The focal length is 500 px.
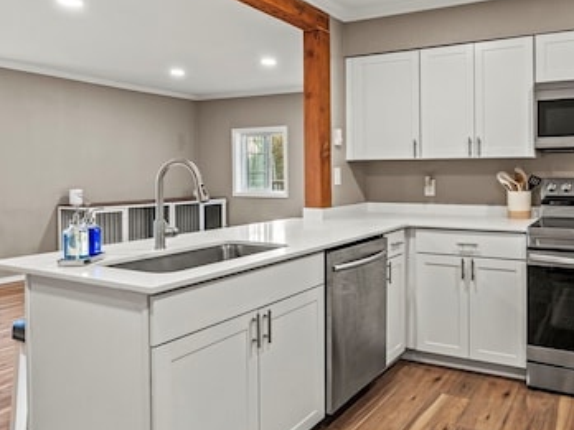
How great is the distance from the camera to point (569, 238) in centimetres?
245

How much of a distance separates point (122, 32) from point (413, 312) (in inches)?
140

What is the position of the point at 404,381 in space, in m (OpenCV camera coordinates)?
(0.72, 1.00, 2.97)

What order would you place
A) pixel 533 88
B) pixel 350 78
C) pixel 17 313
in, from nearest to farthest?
pixel 533 88, pixel 350 78, pixel 17 313

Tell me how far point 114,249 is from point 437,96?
229cm

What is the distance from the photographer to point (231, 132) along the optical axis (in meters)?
8.08

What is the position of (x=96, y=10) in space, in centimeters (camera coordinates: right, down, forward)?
(-142, -158, 414)

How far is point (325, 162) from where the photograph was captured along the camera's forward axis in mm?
3639

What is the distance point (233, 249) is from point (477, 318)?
4.94 feet

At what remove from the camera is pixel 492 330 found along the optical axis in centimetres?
283

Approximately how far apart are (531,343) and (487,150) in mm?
1273

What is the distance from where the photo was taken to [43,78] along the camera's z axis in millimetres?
6559

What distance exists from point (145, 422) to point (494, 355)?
6.70 feet

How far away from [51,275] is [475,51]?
2.76 meters

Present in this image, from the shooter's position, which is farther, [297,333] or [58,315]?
[297,333]

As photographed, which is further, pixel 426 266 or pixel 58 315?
pixel 426 266

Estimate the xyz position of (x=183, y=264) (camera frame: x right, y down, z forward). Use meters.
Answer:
(-0.43, 0.21, 2.35)

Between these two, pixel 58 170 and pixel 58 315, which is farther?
pixel 58 170

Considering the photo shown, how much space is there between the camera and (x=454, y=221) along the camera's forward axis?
3064mm

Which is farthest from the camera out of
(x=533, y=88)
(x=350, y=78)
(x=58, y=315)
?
(x=350, y=78)

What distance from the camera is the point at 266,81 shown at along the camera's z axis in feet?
22.8

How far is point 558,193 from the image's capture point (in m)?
3.00

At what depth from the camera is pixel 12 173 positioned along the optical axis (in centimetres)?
636
